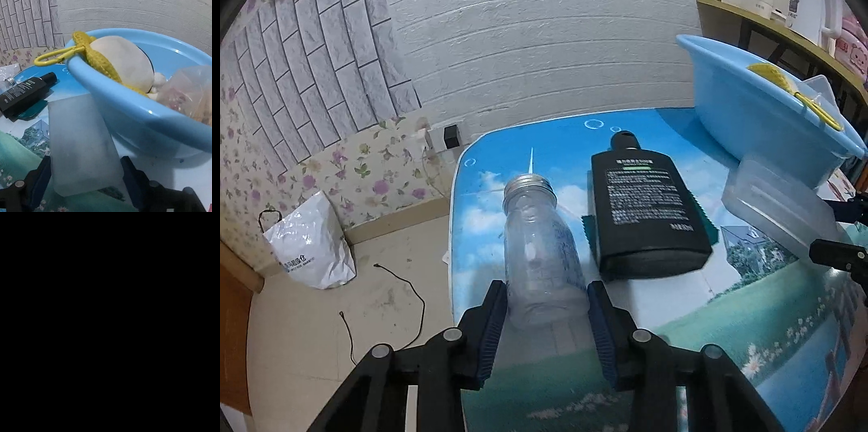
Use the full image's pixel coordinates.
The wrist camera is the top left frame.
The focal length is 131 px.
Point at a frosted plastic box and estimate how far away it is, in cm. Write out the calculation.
Position in the image: (81, 144)
Opposite edges: (50, 150), (110, 137)
Size in pixels = √((110 − 50)² + (150 − 137)²) = 61 px
True size ≈ 5.7 cm
Distance from the camera = focal length × true size / size in pixels = 131 × 5.7 / 61 = 12.2 cm
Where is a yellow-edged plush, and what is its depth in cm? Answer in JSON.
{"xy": [122, 65], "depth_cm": 9.8}
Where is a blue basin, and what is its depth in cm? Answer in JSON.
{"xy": [162, 127], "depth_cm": 4.9}
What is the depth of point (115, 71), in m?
0.09
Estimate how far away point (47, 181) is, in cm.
9.2
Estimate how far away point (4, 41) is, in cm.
77.0
